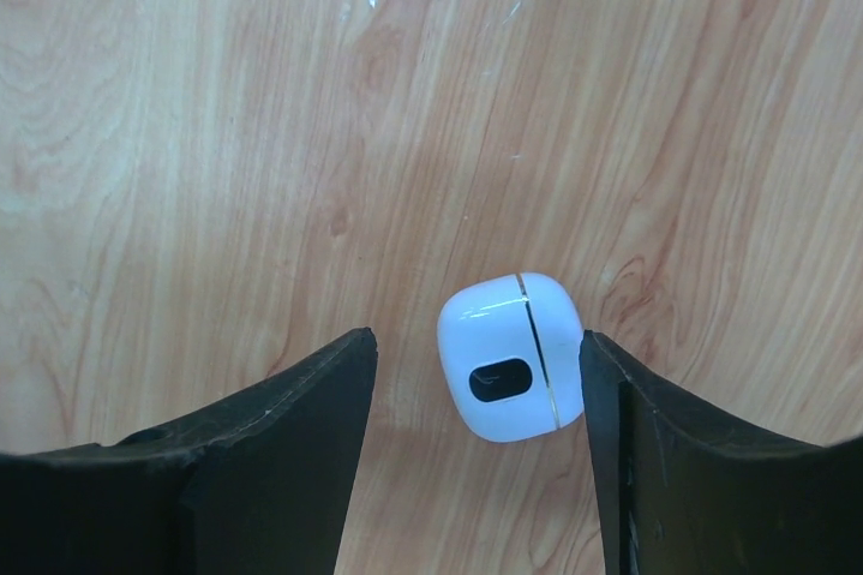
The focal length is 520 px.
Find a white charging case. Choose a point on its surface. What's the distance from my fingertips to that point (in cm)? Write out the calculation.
Where the fingertips would meet: pixel (472, 347), depth ~ 14.9 cm
White charging case: pixel (510, 329), depth ~ 14.9 cm
Forward = object depth - fingertip depth = 14.9 - 14.9 = 0.0 cm
Right of the fingertips ~ 1.1 cm
Down from the fingertips ~ -0.5 cm
Distance = sqrt(forward**2 + right**2 + down**2) = sqrt(0.0**2 + 1.1**2 + (-0.5)**2) = 1.2 cm
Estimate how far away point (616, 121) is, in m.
0.160
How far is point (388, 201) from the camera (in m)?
0.160
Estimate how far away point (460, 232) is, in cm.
16.5
